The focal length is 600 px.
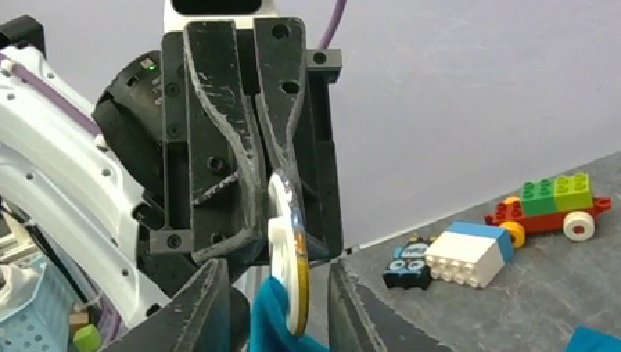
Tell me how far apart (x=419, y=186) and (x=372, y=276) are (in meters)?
0.175

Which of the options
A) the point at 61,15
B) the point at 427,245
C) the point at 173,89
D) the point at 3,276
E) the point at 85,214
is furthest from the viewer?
the point at 3,276

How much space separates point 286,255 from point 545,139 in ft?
2.308

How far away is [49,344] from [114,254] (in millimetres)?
329

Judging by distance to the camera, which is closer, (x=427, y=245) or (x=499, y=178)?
(x=427, y=245)

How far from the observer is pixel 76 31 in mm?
702

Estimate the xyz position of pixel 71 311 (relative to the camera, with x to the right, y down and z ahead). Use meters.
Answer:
(-0.323, 0.182, 0.786)

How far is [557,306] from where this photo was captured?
0.520 meters

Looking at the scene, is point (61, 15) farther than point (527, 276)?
Yes

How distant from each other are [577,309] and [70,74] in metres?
0.605

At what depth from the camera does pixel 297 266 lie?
0.139 metres

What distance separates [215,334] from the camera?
0.344 ft

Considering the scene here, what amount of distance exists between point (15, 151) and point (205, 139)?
0.906 feet

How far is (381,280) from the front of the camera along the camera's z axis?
656mm

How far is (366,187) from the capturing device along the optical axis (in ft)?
2.609

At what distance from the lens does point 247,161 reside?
0.179m

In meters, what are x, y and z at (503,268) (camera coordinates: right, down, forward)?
(0.189, 0.091, 0.593)

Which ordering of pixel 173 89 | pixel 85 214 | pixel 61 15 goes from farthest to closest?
pixel 61 15 > pixel 85 214 > pixel 173 89

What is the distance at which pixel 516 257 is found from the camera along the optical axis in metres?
0.601

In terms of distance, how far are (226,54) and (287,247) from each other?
11.8 cm

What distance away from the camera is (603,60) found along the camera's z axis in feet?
2.426

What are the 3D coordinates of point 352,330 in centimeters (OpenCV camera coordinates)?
(0.7, 2.5, 9.7)

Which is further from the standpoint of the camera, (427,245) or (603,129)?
(603,129)
